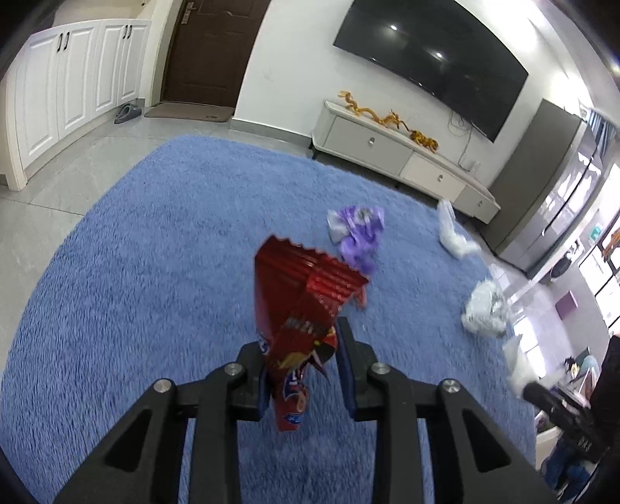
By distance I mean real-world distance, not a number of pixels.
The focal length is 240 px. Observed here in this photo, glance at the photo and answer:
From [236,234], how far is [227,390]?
17.0 cm

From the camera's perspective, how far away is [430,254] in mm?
308

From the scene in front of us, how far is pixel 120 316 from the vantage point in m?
0.129

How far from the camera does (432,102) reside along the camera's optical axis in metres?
1.331

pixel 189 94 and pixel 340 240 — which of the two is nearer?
pixel 340 240

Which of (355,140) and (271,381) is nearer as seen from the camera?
(271,381)

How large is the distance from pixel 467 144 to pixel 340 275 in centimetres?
228.5

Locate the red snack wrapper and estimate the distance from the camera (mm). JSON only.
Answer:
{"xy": [300, 330], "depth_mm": 73}

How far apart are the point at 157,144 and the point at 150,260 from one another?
58.68 inches

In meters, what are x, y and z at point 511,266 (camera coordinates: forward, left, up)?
(1.844, -2.186, -0.054)

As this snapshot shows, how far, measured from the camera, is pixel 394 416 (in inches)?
2.15

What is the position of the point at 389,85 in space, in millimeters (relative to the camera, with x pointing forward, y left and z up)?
(1273, -591, 1254)

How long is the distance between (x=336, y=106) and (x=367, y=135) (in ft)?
0.928

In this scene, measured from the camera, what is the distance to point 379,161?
4.843ft

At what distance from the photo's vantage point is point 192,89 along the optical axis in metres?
1.677

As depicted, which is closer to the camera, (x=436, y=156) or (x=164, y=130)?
(x=164, y=130)

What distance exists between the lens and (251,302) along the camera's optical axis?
0.177 m

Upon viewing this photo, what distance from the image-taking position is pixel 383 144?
4.517 ft
